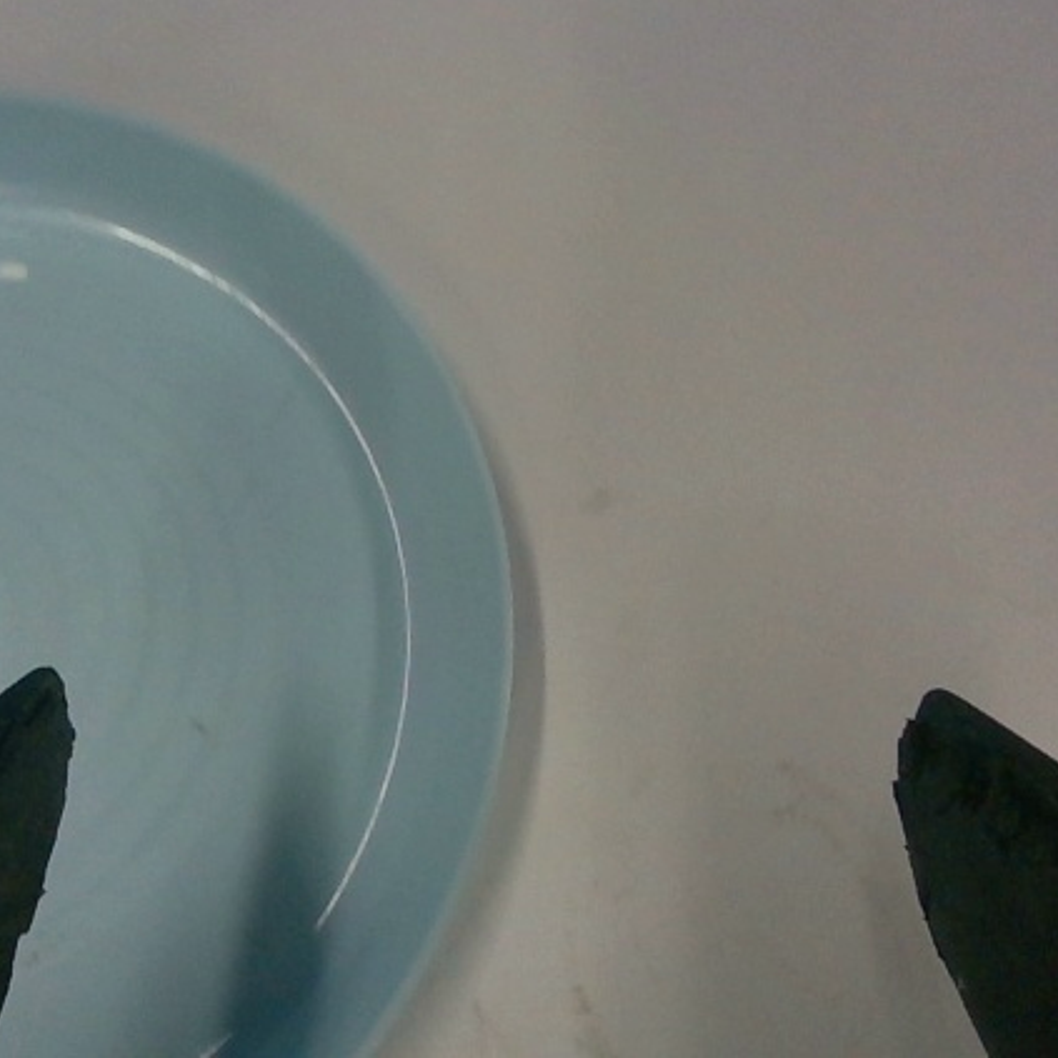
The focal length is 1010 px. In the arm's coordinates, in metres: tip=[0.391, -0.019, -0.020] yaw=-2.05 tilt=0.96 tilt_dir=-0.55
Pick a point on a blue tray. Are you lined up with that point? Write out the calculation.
Blue tray: at (6, 584)
Spot straight below the gripper: (411, 785)
Gap right in the picture: about -0.067 m
Gap up in the picture: about 0.028 m
Picture right, in the arm's axes = (cos(yaw), sin(yaw)) = (cos(-2.05), sin(-2.05)) = (-0.461, -0.887)
Picture up, in the arm's axes = (-sin(yaw), cos(yaw)) = (0.887, -0.461)
Move = gap right * picture right + gap up * picture up = -0.067 * (-0.461, -0.887) + 0.028 * (0.887, -0.461) = (0.056, 0.047) m
New position = tip + move = (0.391, -0.019) + (0.056, 0.047) = (0.447, 0.028) m
Distance to move = sqrt(0.056^2 + 0.047^2) = 0.073 m
Lined up (within 0.02 m)? 0.073 >= 0.02, so no
